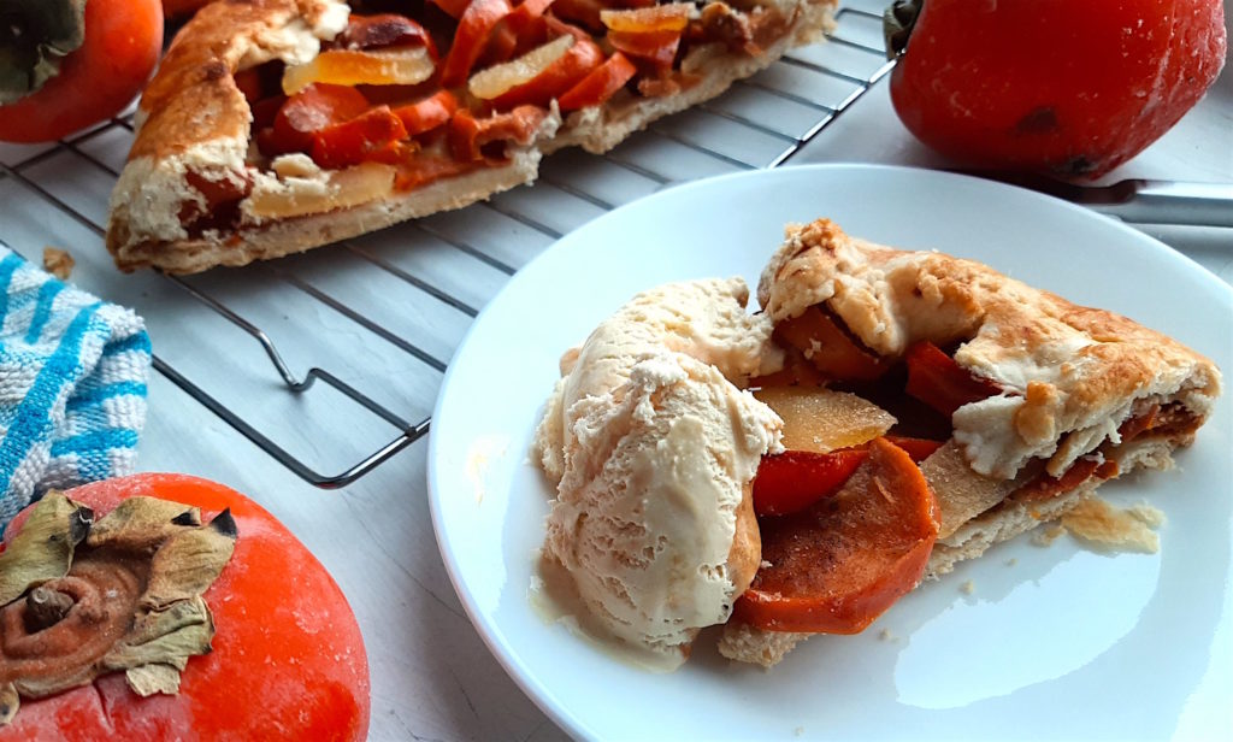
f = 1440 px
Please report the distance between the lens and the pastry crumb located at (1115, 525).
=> ~12.5 inches
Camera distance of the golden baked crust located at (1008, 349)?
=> ~12.4 inches
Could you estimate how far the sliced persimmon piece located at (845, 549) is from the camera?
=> ~11.5 inches
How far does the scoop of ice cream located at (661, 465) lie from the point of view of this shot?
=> ~10.8 inches
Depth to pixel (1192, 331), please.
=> ~13.6 inches
